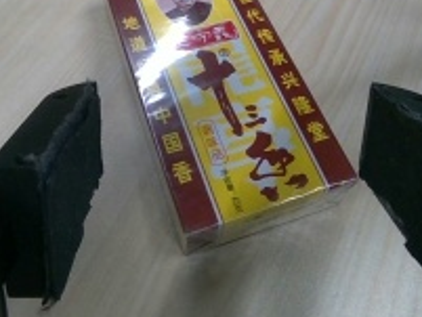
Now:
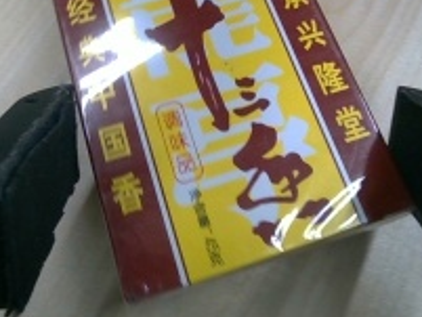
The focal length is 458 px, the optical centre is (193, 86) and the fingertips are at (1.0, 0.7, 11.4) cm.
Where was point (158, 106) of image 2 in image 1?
[198, 122]
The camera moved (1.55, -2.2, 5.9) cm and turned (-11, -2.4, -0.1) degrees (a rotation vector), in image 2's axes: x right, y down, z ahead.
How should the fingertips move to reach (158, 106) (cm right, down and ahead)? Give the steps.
Match in image 1: (198, 122)
Lens distortion: small
Without the rotation = (198, 122) rotated by (11, 2.4, 0.1) degrees = (217, 34)
Parallax in y = 34 - 106 = -72 px
Pixels from centre = 34 - 86 = -52 px
Depth = (focal length × move down - pixels from centre × move ahead) / parallax = (458 × (-2.2) - (-52) × 5.9) / (-72) = (-1007.6 - (-306.8)) / (-72) = -700.8 / (-72) = 9.7 cm
Right of the camera = (x - centre x) × depth / focal length = (158 - 193) × 9.7 / 458 = -0.7 cm
Down from the camera = (y - centre y) × depth / focal length = (106 - 86) × 9.7 / 458 = 0.4 cm
Offset = (right, down, depth) - fingertips = (-0.7, 0.4, 9.7) - (1.0, 0.7, 11.4) = (-1.7, -0.3, -1.7) cm
Between the fingers? yes
